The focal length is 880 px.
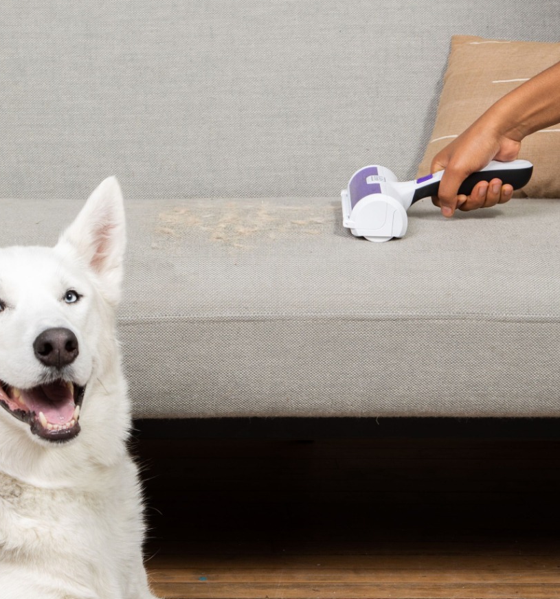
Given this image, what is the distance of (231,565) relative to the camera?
198 centimetres

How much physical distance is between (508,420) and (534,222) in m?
0.44

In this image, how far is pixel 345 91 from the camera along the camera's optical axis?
101 inches

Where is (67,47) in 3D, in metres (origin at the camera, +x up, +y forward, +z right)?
(0.74, 2.53, -0.62)

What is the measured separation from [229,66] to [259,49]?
0.35 ft

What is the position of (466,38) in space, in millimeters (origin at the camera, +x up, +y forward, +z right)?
(740, 2504, 527)

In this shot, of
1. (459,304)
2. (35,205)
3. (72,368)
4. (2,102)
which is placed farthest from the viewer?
(2,102)

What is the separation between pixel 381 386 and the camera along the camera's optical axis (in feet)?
5.51

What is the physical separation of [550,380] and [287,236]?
1.96ft

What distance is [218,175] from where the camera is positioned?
8.29 feet

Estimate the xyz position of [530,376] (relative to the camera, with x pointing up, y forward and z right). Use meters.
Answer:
(-0.14, 1.68, 0.47)

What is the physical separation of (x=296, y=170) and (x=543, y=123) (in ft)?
2.57

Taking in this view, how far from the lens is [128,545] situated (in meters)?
1.47

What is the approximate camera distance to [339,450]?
8.82ft

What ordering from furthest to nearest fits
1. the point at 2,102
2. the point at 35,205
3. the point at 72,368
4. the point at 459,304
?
the point at 2,102 → the point at 35,205 → the point at 459,304 → the point at 72,368

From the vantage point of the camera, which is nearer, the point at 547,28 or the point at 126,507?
the point at 126,507

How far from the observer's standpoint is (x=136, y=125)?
2518 mm

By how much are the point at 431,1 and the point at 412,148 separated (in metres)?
0.44

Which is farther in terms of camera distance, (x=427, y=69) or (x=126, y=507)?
(x=427, y=69)

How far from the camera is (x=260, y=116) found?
2.54m

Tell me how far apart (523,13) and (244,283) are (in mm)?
1449

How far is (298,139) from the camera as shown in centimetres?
255
